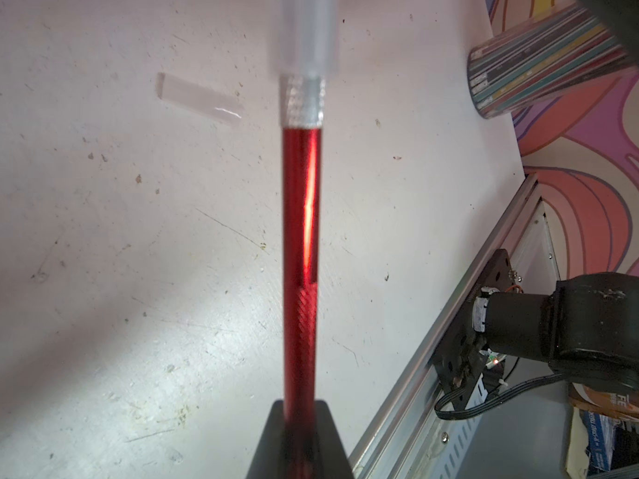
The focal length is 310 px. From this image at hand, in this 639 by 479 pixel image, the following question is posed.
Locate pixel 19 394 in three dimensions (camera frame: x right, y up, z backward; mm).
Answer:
(-114, -55, -108)

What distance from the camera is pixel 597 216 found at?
20.33 inches

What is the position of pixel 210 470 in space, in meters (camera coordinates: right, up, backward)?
(-0.057, -0.112, -0.156)

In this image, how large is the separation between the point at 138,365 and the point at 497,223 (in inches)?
17.34

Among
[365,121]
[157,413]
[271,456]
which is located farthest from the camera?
[365,121]

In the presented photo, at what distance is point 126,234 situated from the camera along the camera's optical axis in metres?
0.14

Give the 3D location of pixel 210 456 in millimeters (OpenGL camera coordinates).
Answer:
(-57, -105, -156)

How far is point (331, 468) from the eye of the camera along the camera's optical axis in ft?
0.22

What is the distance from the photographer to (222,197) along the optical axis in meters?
0.17

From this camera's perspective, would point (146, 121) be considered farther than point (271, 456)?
Yes

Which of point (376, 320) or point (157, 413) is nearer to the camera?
point (157, 413)

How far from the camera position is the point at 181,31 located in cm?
15.8

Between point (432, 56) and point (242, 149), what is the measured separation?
25.4 centimetres

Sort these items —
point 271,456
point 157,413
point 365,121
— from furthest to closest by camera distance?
point 365,121, point 157,413, point 271,456

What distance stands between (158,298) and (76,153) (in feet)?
0.22

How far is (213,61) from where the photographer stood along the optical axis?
0.554 ft

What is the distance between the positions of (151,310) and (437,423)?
0.28 metres

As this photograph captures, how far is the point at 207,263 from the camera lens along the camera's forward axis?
16.0cm

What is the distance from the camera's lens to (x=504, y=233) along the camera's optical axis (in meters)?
0.43

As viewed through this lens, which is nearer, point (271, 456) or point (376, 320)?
point (271, 456)

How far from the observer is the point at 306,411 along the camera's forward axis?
2.91 inches

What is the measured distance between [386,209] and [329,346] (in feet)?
0.39

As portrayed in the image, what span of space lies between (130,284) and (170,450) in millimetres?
78
